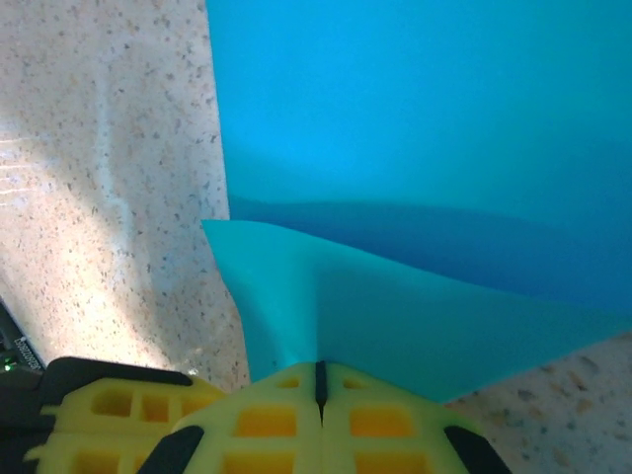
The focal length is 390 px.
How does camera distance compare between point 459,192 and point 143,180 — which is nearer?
point 459,192

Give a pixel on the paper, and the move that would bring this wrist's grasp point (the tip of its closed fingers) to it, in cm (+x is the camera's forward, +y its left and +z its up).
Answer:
(395, 306), offset (-1.6, -1.4, 2.1)

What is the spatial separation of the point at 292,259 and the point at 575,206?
0.058 metres

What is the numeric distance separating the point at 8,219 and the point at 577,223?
34.5 centimetres

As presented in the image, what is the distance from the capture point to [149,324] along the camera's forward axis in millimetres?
164

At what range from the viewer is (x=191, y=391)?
4.60 inches

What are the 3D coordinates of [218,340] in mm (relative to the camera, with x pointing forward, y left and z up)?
(130, 33, -34)

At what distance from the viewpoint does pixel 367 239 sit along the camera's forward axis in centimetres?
8.0

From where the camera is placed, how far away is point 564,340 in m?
0.061

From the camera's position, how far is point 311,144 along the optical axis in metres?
0.084

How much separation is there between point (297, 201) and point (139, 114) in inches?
2.92

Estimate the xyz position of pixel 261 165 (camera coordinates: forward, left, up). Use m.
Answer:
(0.096, 0.014, 0.019)

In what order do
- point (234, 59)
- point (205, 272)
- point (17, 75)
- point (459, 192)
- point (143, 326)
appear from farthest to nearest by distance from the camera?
point (17, 75) → point (143, 326) → point (205, 272) → point (234, 59) → point (459, 192)

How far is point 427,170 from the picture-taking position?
69 millimetres

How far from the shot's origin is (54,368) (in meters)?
0.105

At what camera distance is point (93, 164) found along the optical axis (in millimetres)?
161

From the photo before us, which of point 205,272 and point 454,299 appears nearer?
point 454,299

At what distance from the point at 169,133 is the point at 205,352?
7.6 centimetres
